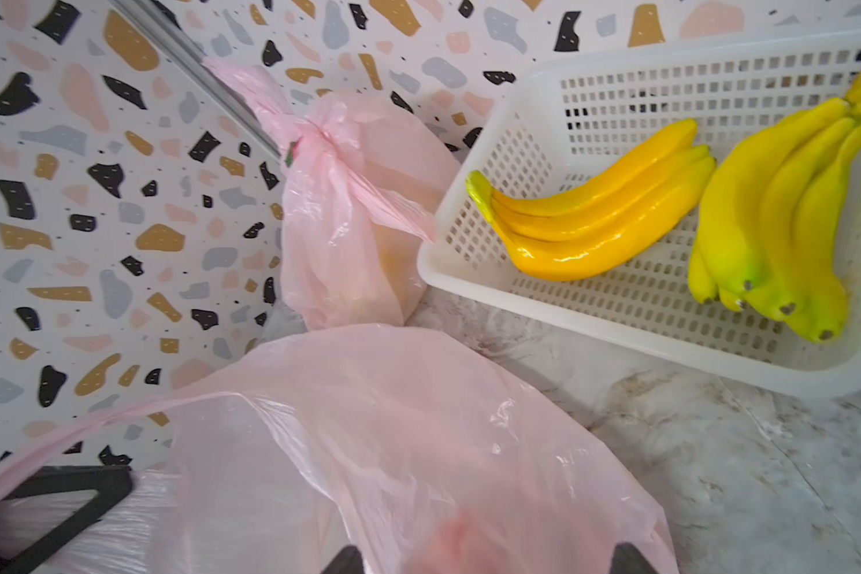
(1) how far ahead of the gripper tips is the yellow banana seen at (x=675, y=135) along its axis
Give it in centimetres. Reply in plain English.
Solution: In the pointing direction, the distance still to close between the jaws and the yellow banana seen at (x=675, y=135) is 32.8 centimetres.
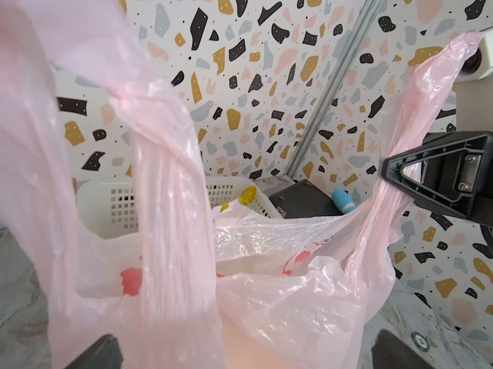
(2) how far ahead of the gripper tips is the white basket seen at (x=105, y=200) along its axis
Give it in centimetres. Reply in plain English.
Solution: In the pointing direction, the distance still to close between the jaws and the white basket seen at (x=105, y=200) is 32.1 centimetres.
